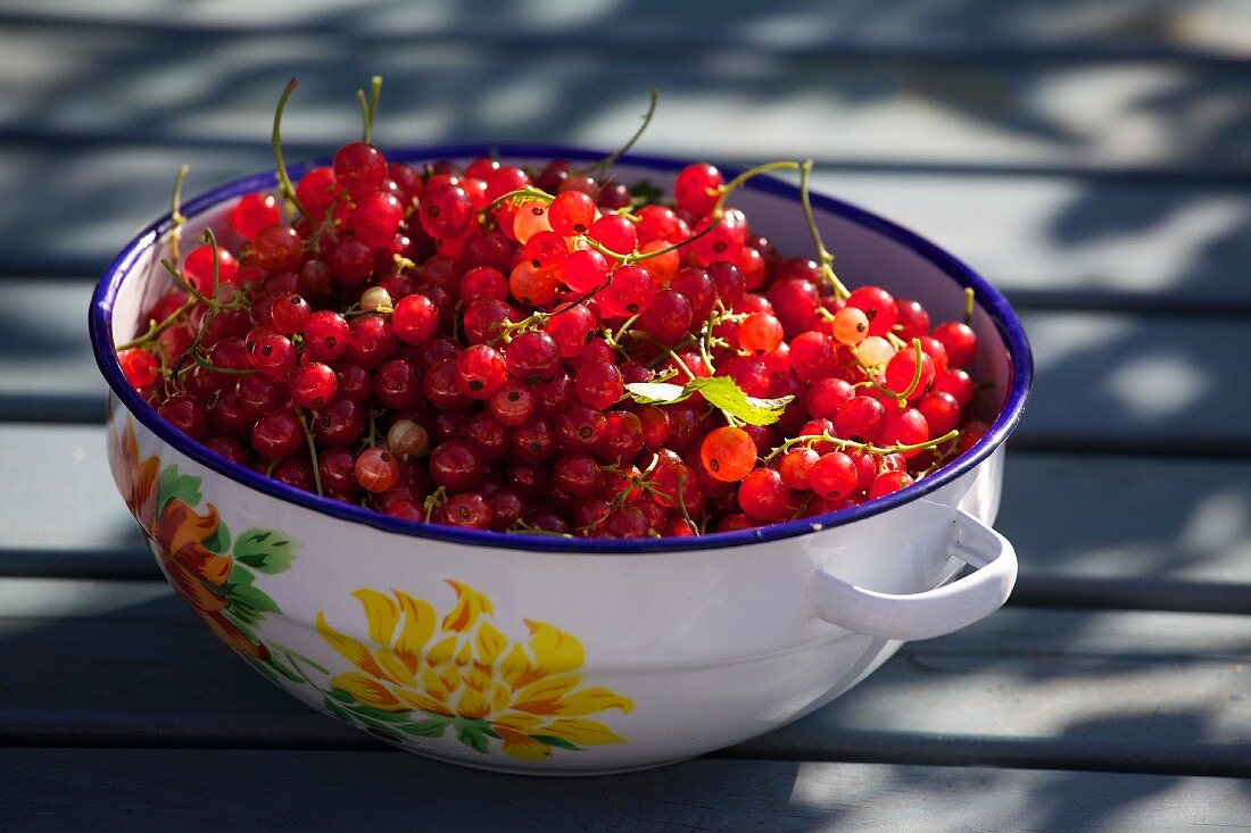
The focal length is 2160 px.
Q: Estimate the camera's range to the spot at (x=1113, y=635).
A) 36.2 cm
B) 62.1 cm
A: B)
Q: Of the spot at (x=100, y=626) and the enamel bowl located at (x=548, y=597), which has the smaller depth?
A) the spot at (x=100, y=626)
B) the enamel bowl located at (x=548, y=597)
A: B)
Q: Quick one: depth of the spot at (x=1088, y=521)?
A) 66.5 cm
B) 33.9 cm
A: A)
Q: What's the distance to the spot at (x=1086, y=477) from the camera position?
A) 45.7 cm
B) 103.8 cm
C) 68.8 cm
A: C)
Q: Determine the distance from the enamel bowl located at (x=548, y=597) to the spot at (x=1088, y=521).
A) 24.2 cm
B) 94.0 cm
C) 47.7 cm
A: A)
Q: The spot at (x=1086, y=477) from the spot at (x=100, y=626), distance?
A) 30.8 cm
B) 48.7 cm
C) 121.5 cm
D) 76.9 cm
A: A)
